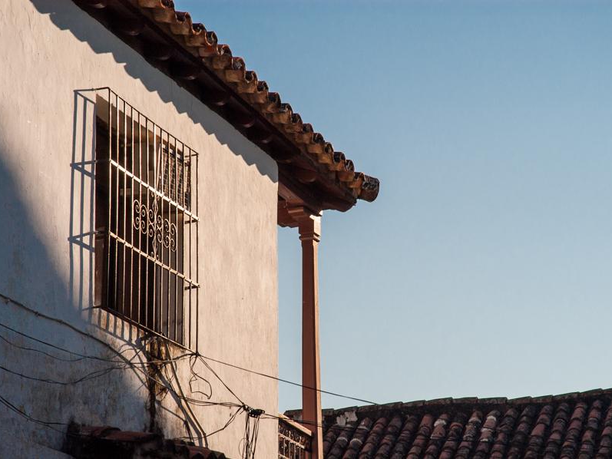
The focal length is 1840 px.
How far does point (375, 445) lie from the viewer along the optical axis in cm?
2203

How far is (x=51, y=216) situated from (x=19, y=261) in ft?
2.10

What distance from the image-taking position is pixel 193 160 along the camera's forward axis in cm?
1339

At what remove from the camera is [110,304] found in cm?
1133

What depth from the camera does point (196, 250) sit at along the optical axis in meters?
13.1

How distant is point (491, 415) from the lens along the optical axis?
22288mm

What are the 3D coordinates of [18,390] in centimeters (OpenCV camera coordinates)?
(-151, 85, 970)

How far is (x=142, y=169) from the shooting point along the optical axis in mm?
12194

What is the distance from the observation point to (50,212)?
34.5ft

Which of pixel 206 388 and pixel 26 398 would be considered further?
pixel 206 388

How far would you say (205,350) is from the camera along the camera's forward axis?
1318 cm

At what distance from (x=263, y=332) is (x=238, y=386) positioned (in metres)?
0.99

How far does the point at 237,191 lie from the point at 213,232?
93 centimetres

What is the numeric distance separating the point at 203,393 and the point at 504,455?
8.36m

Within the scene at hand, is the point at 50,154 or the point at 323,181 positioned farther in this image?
the point at 323,181

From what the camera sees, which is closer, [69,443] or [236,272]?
[69,443]

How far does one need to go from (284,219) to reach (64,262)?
7.06 m

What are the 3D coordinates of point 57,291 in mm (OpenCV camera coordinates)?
(-1412, 352, 10481)

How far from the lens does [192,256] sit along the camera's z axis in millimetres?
13021

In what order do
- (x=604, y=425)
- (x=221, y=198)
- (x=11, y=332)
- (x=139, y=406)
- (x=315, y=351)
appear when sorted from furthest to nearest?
(x=604, y=425) > (x=315, y=351) > (x=221, y=198) > (x=139, y=406) > (x=11, y=332)

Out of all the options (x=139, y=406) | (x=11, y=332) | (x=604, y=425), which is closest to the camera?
(x=11, y=332)

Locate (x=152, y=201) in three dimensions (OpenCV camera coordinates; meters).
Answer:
(-1.01, -0.19, 12.16)

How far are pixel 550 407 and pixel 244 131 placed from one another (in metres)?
8.35
